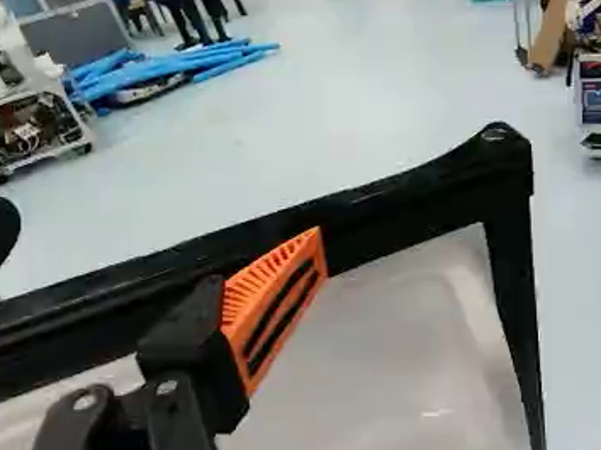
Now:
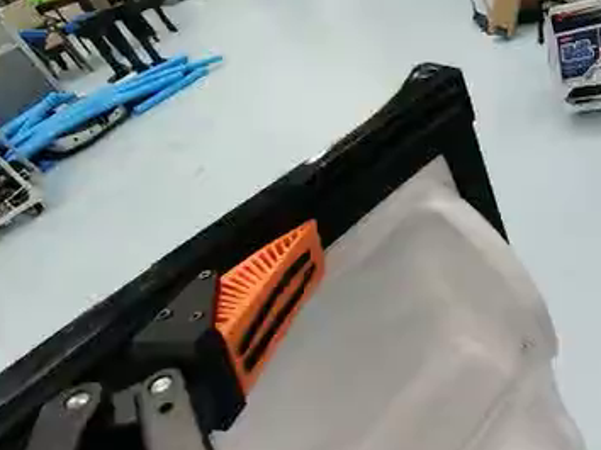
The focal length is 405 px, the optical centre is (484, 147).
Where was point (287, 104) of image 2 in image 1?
[327, 99]
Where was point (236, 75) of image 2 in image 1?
[290, 65]
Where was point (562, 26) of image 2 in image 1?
[589, 73]
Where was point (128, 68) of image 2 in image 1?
[195, 40]
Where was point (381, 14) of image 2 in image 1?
[431, 33]
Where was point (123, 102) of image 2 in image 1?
[184, 69]
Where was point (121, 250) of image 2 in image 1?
[151, 200]
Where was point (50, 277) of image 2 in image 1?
[83, 211]
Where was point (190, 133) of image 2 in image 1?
[236, 108]
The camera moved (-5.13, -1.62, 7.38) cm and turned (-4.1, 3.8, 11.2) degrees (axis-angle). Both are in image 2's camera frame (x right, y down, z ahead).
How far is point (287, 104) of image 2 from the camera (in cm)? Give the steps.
In image 1: (327, 99)
Lens distortion: small
Corrected for the turn = (327, 99) rotated by (4.1, -3.8, -11.2) degrees = (284, 103)
Parallax in x = 284 - 287 = -3 px, too small to triangulate
Estimated depth ≈ 238.3 cm
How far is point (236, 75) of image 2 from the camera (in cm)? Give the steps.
In image 1: (290, 65)
Lens distortion: small
Corrected for the turn = (290, 65) rotated by (4.1, -3.8, -11.2) degrees = (237, 75)
Parallax in x = 237 - 236 = 1 px, too small to triangulate
Estimated depth ≈ 304.7 cm
